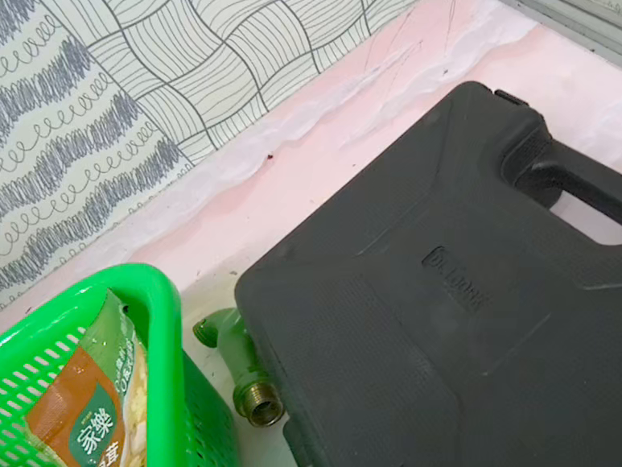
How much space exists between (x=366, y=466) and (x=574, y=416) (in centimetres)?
7.9

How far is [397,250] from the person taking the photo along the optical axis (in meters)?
0.259

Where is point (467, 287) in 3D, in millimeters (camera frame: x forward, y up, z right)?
(220, -21, 67)

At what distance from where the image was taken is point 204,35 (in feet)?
1.919

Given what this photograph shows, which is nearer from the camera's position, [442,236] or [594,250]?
[594,250]

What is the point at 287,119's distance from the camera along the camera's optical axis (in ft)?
1.843

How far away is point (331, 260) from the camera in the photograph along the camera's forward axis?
0.284 m

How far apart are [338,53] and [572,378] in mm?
509

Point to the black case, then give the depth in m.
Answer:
(546,360), 0.179 m

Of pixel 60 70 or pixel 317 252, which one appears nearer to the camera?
pixel 317 252

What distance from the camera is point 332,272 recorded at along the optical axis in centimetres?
27.7

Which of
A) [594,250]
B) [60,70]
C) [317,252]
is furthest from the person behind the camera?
[60,70]

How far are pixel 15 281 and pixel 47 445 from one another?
35.9cm

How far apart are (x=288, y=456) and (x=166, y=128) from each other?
0.402 metres

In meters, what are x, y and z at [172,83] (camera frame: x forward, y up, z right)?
(0.600, 0.136, -0.127)

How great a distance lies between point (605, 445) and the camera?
15.1cm

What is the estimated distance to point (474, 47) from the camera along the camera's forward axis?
18.09 inches

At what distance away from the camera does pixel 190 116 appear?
620 mm
